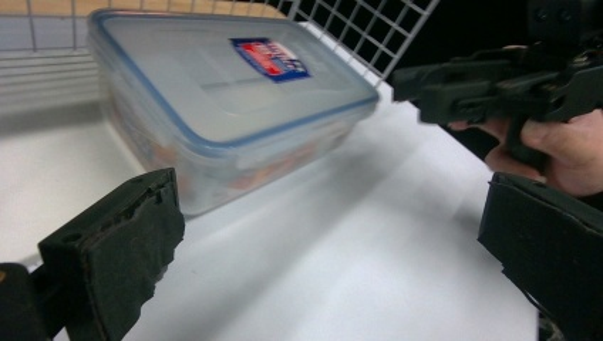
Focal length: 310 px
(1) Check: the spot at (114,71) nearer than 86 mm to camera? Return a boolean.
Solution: False
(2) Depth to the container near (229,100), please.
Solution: 179 mm
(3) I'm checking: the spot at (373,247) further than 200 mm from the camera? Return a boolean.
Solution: True
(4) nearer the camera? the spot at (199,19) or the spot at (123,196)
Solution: The spot at (123,196)
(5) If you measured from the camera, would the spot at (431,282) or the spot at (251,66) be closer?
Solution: The spot at (251,66)
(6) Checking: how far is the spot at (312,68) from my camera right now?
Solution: 248 mm
